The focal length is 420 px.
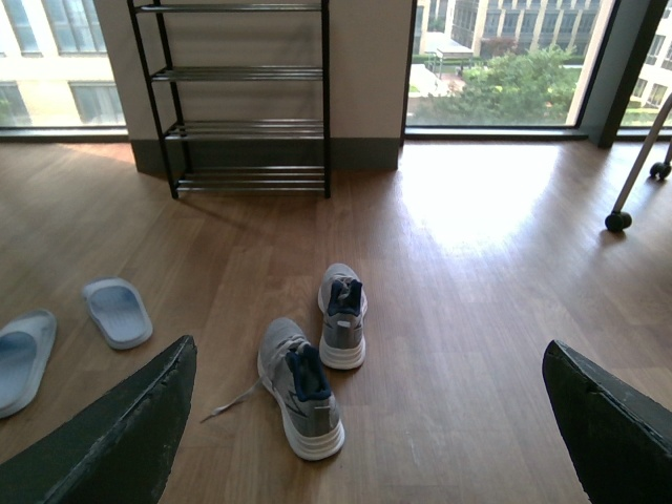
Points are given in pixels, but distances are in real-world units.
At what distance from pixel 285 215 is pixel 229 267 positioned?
0.30 m

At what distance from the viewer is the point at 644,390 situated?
2.321ft

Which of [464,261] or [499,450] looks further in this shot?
[464,261]

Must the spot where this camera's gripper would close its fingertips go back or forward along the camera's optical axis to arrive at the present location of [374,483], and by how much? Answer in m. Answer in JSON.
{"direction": "forward", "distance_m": 0.482}

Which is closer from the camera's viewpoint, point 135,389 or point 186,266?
point 135,389

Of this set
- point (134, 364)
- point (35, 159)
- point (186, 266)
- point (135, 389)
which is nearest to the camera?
point (135, 389)

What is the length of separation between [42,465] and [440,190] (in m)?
1.44

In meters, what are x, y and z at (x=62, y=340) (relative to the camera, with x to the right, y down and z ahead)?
(-0.531, 0.163, 0.804)

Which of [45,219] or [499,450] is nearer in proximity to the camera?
[499,450]

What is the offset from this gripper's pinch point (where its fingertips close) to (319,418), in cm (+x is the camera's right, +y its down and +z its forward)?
(-3.1, 20.0, 47.3)

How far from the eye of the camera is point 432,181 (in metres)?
1.49

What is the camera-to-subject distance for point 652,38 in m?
1.51

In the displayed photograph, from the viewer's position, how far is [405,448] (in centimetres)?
62.3

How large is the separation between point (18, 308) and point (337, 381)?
70.0 centimetres

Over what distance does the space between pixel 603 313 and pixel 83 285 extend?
1.14 m

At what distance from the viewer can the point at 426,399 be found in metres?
0.70

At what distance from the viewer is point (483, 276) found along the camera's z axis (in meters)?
0.99

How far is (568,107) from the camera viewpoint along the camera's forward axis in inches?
70.52

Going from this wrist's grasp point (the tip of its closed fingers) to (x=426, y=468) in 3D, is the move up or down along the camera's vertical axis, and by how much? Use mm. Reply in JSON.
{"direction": "down", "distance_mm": 282}

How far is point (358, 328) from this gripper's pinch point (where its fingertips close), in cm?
63.6

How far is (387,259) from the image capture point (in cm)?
104.7

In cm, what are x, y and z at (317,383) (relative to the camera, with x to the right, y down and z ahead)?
(-2.6, 17.6, 58.0)

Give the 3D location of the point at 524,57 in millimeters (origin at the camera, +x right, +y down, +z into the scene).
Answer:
(763, -811, 1682)

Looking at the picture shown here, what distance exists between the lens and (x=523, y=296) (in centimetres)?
92.8

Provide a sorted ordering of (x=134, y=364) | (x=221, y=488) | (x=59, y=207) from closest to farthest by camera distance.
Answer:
1. (x=221, y=488)
2. (x=134, y=364)
3. (x=59, y=207)

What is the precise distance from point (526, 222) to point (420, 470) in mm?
882

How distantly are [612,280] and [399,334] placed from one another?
1.848 feet
